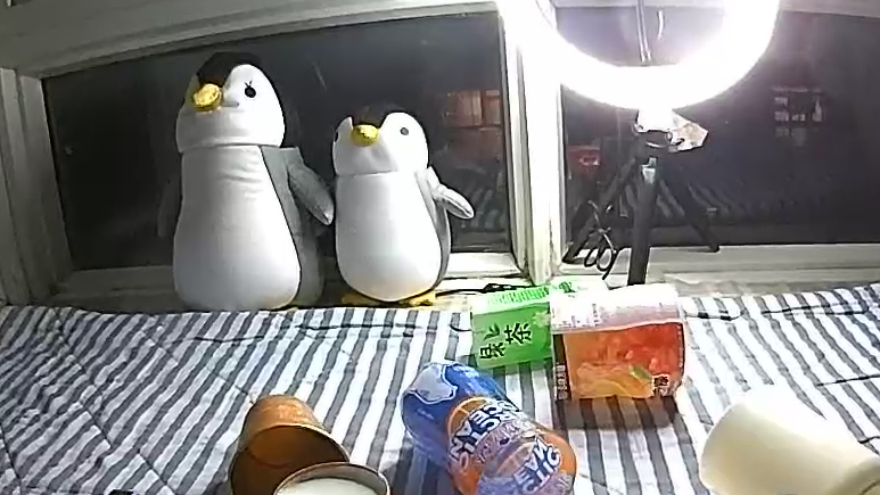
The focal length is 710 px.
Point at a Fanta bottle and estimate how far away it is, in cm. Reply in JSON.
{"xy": [509, 469], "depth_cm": 37.7}
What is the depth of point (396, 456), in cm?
48.9
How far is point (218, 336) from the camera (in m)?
0.70
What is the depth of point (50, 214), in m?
0.90
